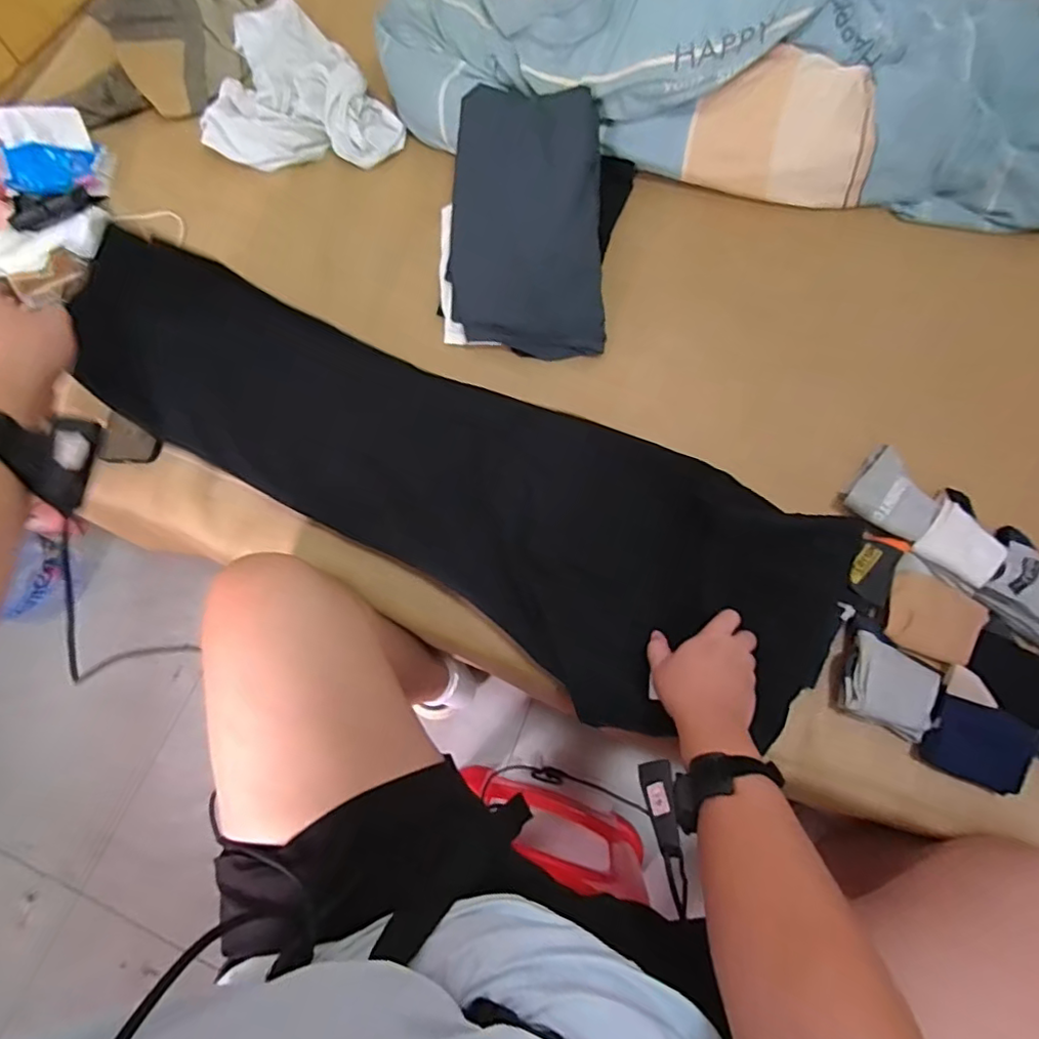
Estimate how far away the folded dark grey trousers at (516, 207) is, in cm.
74.6
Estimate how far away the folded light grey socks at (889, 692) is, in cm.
57.9
